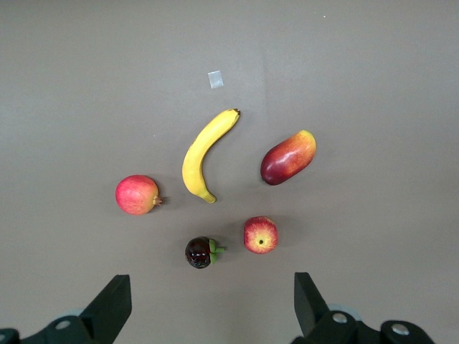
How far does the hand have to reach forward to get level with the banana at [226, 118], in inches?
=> Something like 14.1 in.
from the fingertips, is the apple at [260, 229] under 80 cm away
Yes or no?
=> yes
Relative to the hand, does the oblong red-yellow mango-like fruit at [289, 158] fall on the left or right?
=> Right for the oblong red-yellow mango-like fruit at [289, 158].
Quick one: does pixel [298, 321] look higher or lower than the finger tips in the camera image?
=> Pixel [298, 321] is lower in the camera image.
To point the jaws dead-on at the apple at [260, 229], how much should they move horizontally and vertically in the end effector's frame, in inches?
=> The gripper should go 2.5 in right and 2.8 in down.
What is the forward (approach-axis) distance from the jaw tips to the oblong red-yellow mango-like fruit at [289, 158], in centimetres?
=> 33.1 cm more.
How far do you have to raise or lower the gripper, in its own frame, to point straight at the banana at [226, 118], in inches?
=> You'd move 5.3 in up.
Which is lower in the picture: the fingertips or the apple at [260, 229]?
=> In the picture, the fingertips appear lower than the apple at [260, 229].
